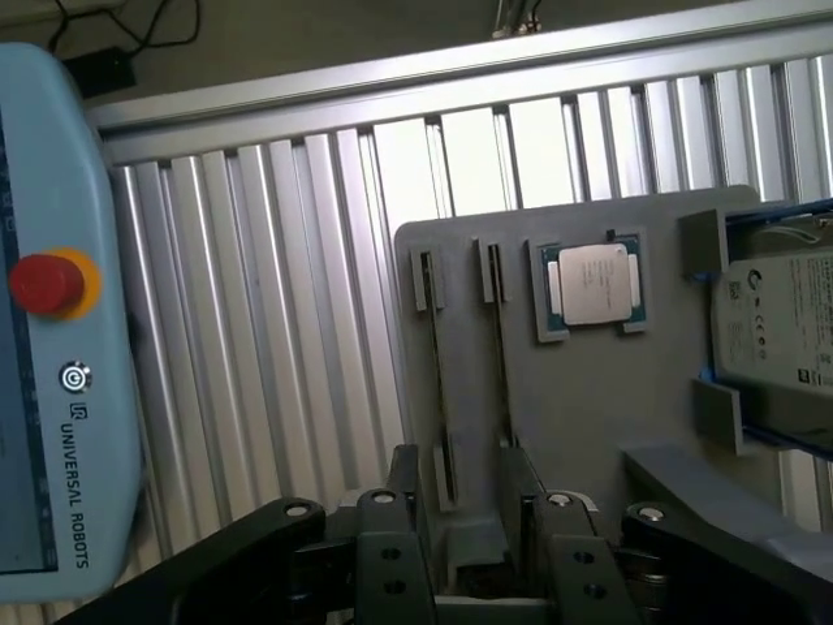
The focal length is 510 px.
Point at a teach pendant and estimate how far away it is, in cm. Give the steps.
Position in the image: (52, 327)
Edge pixels: (70, 80), (70, 599)
Size in pixels = 599 - 80 = 519 px
True size ≈ 27.8 cm
Depth = focal length * true size / size in pixels = 510 * 27.8 / 519 = 27.3 cm
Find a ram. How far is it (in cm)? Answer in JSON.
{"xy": [504, 353], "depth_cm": 28.9}
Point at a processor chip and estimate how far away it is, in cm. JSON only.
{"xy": [592, 285], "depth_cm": 27.8}
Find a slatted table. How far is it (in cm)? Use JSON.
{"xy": [262, 327], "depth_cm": 30.8}
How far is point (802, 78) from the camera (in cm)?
29.4
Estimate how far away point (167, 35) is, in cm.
113.0
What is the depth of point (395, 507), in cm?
10.5
